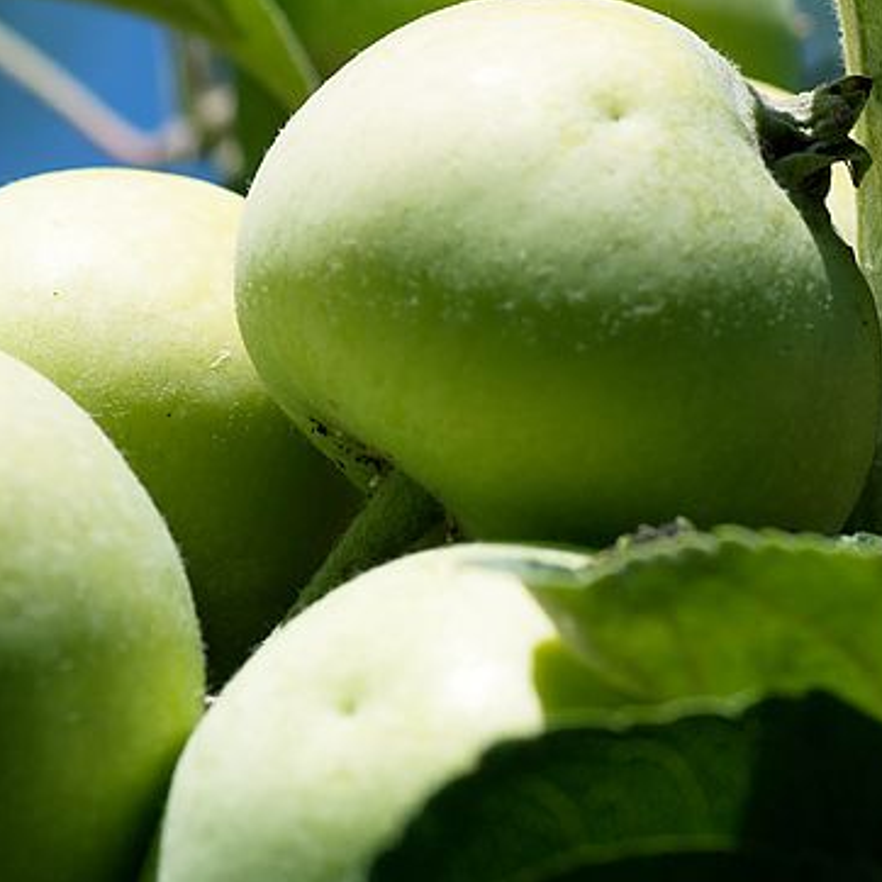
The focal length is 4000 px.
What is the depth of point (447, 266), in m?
0.32
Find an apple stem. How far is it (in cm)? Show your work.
Pixel: (378, 534)
Edge pixels: (286, 615), (430, 493)
Size in pixels = √((430 - 286)² + (615 - 493)²) = 189 px
Real size ≈ 1.6 cm
Depth = focal length · real size / size in pixels = 4000 · 1.6 / 189 = 33.9 cm
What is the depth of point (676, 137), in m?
0.32
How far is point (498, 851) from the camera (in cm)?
28.5
